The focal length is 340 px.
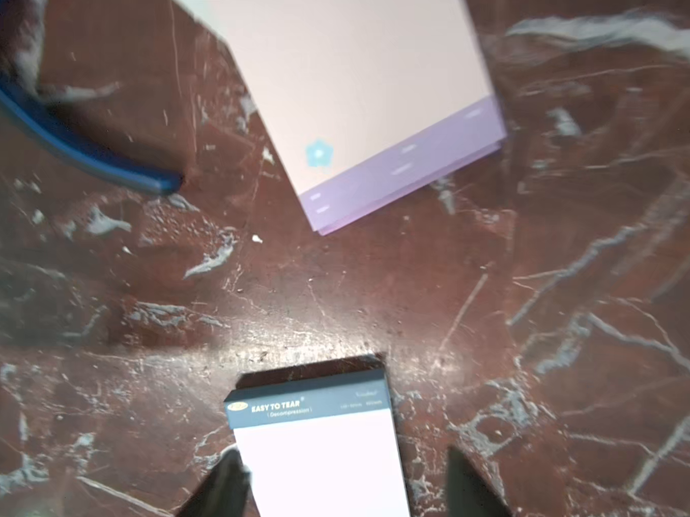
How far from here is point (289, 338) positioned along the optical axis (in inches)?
7.62

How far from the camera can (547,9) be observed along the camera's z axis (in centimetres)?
14.9

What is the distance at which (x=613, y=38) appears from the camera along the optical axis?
0.488ft

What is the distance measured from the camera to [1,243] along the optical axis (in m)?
0.20

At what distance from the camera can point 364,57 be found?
14.7 cm

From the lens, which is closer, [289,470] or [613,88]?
[613,88]

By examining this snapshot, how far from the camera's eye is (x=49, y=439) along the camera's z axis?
226 mm

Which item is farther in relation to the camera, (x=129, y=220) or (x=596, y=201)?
(x=129, y=220)

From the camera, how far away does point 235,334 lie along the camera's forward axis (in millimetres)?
196

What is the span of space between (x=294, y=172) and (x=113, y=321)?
141mm

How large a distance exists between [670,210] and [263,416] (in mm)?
225

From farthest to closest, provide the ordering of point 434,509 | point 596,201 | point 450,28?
1. point 434,509
2. point 596,201
3. point 450,28

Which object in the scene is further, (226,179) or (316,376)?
(316,376)

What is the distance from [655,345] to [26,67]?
0.34 meters

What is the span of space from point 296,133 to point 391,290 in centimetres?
8.6

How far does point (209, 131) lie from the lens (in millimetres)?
172

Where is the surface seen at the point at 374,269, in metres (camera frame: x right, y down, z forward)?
(0.015, 0.005, 0.180)

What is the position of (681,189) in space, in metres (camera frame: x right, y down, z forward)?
(0.153, -0.029, 0.159)

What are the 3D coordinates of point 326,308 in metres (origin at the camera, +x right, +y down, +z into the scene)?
(-0.010, 0.026, 0.187)

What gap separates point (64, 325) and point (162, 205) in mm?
99

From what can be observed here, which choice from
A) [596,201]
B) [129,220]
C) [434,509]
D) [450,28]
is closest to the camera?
[450,28]

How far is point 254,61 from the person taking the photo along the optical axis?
0.494 feet
